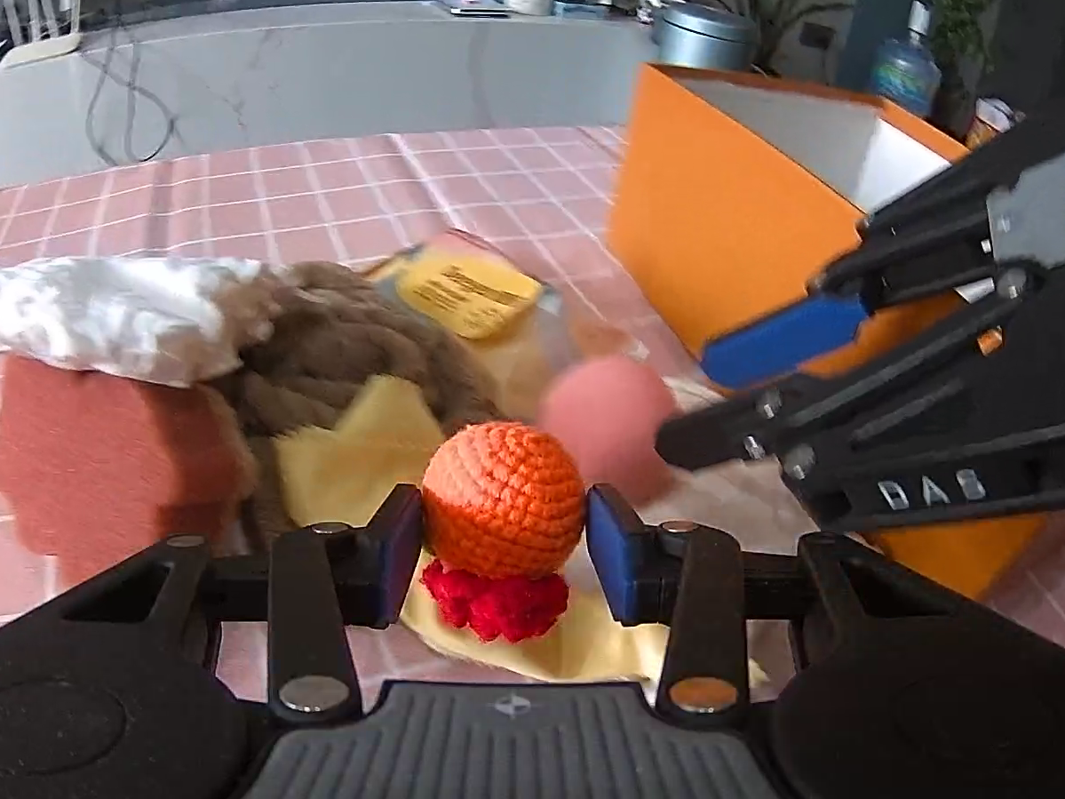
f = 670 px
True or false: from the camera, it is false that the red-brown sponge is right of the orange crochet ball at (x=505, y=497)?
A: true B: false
A
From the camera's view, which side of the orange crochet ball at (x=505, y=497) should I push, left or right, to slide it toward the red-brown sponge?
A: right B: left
A
